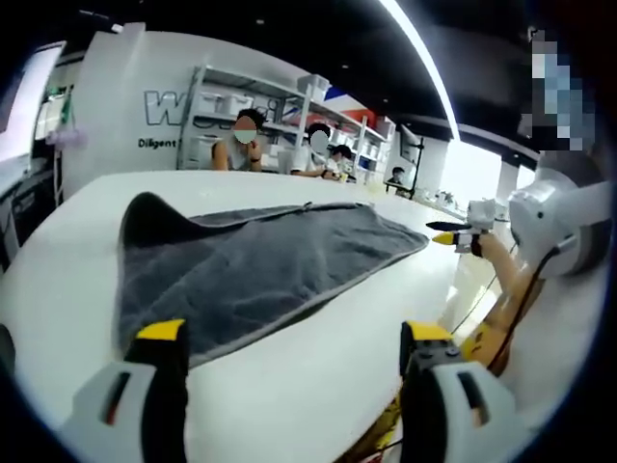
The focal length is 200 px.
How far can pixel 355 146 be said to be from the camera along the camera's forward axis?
14.274 ft

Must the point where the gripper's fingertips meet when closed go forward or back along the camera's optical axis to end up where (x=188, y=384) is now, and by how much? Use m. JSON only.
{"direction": "back", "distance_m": 0.035}

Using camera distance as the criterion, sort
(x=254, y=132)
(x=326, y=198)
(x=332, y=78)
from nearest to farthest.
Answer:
(x=326, y=198) < (x=254, y=132) < (x=332, y=78)

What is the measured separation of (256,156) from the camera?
182.3 cm

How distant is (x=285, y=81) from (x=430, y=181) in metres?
4.799

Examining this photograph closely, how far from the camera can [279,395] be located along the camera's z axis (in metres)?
0.101

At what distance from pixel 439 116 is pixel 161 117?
639.5 centimetres

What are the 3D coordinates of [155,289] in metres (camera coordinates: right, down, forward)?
(-0.143, 0.056, 0.154)

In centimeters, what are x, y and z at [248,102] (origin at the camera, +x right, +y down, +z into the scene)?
(-69.7, -165.8, 216.6)

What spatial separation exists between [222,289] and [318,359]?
112 mm

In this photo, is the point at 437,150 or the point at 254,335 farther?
the point at 437,150

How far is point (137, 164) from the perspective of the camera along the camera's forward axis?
6.818 ft

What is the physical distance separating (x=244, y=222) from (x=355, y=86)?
5198mm

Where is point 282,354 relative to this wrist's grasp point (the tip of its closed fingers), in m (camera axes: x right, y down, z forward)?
(-0.013, 0.044, 0.012)

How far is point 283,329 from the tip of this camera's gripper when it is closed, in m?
0.053

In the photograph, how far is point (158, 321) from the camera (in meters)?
0.123

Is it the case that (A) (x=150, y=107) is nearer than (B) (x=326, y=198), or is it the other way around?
(B) (x=326, y=198)

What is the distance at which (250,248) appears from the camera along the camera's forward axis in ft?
0.897

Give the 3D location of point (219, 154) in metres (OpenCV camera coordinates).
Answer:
(-0.731, -0.677, 1.592)

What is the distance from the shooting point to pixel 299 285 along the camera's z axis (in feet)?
0.709

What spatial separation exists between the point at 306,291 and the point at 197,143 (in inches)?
97.75

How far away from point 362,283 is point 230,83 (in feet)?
10.571

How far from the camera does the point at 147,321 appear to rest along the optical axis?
117mm

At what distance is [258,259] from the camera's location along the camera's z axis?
252mm

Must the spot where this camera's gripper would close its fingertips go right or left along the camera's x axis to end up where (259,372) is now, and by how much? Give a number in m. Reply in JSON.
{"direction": "left", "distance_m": 0.028}

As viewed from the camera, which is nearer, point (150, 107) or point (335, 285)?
point (335, 285)

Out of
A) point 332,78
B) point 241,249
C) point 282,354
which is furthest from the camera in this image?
point 332,78
